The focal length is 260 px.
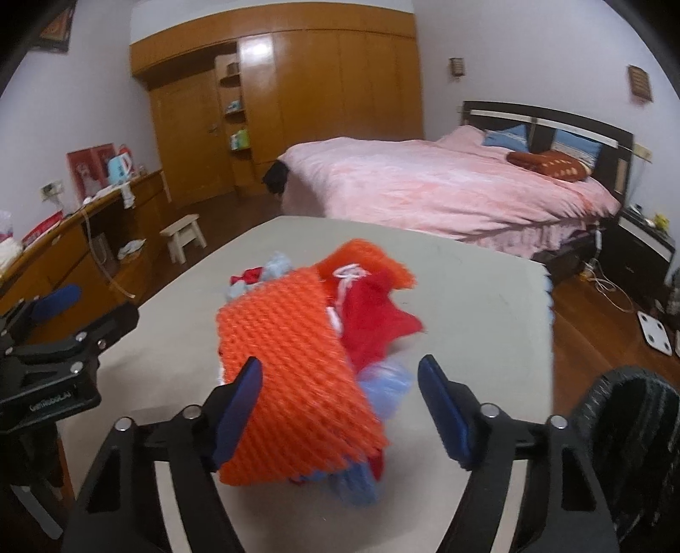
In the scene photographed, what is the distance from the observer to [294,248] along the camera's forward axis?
45.3 cm

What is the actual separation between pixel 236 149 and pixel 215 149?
1.699 ft

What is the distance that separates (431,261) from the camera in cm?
37.8

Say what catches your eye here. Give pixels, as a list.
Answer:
- orange net (289, 374)

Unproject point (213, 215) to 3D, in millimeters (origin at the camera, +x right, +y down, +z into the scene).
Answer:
(-1395, -815, 2545)

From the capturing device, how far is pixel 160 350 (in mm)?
271

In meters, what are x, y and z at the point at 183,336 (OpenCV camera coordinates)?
(-0.202, 0.060, 0.290)

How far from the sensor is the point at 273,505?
0.14 m

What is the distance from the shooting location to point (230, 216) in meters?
2.40

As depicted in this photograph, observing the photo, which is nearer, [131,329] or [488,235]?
[131,329]

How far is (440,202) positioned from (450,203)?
3.1 centimetres

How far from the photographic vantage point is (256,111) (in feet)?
7.73

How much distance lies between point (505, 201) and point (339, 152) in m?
0.93

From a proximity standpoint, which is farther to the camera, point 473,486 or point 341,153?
point 341,153

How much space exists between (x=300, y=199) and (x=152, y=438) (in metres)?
1.26

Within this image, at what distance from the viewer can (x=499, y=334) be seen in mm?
247

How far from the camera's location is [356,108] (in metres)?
2.68

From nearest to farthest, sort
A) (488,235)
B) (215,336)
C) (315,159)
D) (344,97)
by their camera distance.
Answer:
(215,336) → (488,235) → (315,159) → (344,97)
